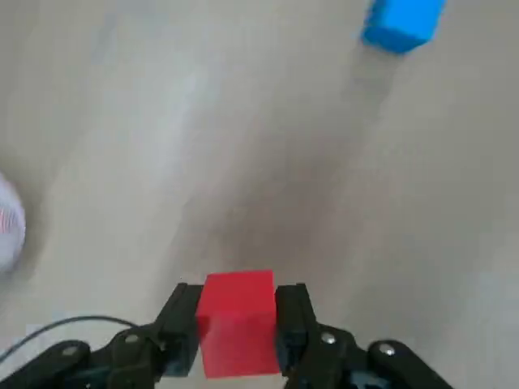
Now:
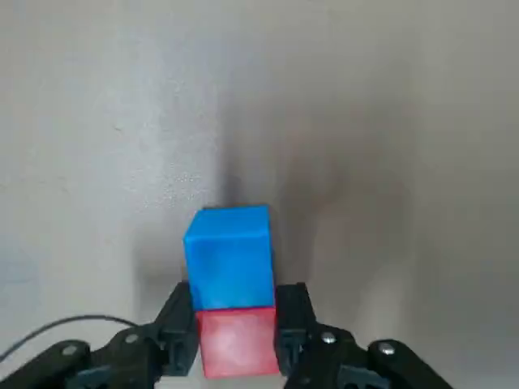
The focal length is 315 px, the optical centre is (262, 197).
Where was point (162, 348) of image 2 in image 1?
on the gripper
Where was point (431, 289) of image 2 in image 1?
[497, 119]
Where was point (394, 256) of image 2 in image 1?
[487, 82]
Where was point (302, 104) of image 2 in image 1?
out of view
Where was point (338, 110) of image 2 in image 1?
out of view
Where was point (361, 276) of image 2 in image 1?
[461, 86]
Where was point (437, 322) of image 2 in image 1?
[490, 146]
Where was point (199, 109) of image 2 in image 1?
out of view
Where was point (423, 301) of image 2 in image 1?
[489, 125]
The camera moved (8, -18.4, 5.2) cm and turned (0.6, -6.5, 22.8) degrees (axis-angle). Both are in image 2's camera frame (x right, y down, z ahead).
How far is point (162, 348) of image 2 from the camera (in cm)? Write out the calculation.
Match in image 1: it moves with the camera, so can't triangulate
Depth ≈ 10.6 cm
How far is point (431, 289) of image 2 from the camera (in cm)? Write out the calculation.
Match in image 1: (497, 119)
Lens distortion: small
Corrected for the turn = (497, 119) rotated by (-0.6, 6.5, -22.8) degrees = (501, 16)
Parallax in y = 16 − 289 = -273 px
Pixels from centre = 16 − 197 = -181 px
Depth = (focal length × move down − pixels from centre × move ahead) / parallax = (315 × (-18.4) − (-181) × 5.2) / (-273) = (-5796 − (-941.2)) / (-273) = -4854.8 / (-273) = 17.8 cm
